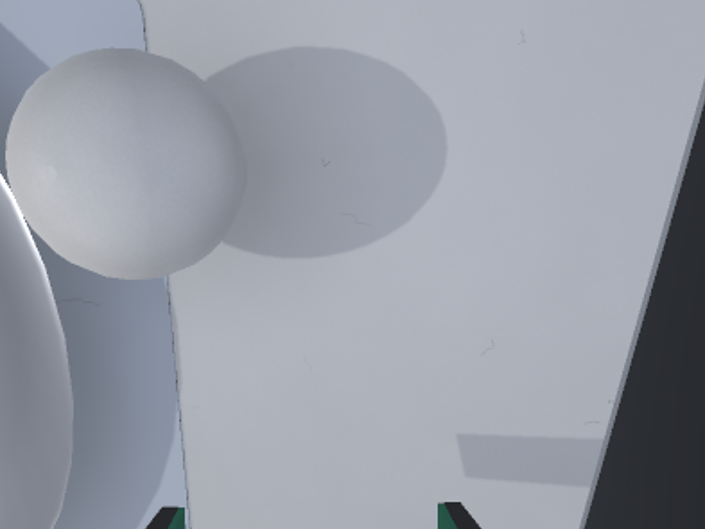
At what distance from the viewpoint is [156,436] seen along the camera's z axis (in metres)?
0.197

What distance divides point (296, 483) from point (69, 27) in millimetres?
174

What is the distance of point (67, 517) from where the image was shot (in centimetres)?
21.8

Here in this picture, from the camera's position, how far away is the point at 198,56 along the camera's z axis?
0.164m

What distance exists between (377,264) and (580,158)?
6.3cm

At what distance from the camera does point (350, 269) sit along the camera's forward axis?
0.167m

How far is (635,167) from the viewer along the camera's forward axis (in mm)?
143

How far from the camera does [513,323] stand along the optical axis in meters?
0.158

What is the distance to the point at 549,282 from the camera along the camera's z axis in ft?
0.504

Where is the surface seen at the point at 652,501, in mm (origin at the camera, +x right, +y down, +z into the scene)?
(349, 277, 623)

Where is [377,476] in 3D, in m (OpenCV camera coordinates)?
(0.009, 0.073, 0.179)

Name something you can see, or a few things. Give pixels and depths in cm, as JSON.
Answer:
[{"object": "ball", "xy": [126, 164], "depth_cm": 11.4}]

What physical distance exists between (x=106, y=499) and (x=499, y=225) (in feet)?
0.621

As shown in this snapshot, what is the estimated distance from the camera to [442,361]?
0.166 m
